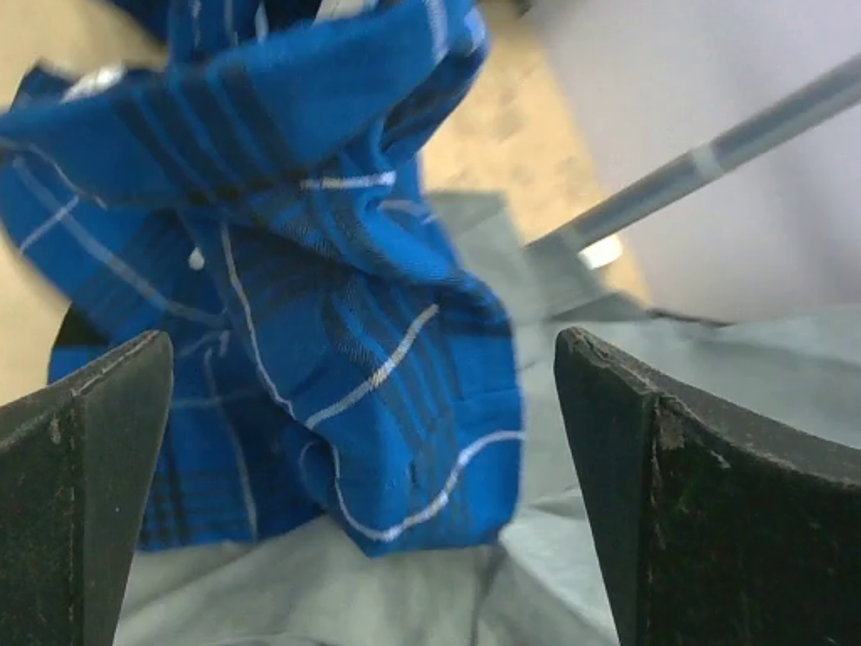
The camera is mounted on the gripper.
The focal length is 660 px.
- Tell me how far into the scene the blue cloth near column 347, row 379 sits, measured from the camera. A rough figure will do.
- Approx. 190mm.
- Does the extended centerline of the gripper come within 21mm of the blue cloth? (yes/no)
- No.
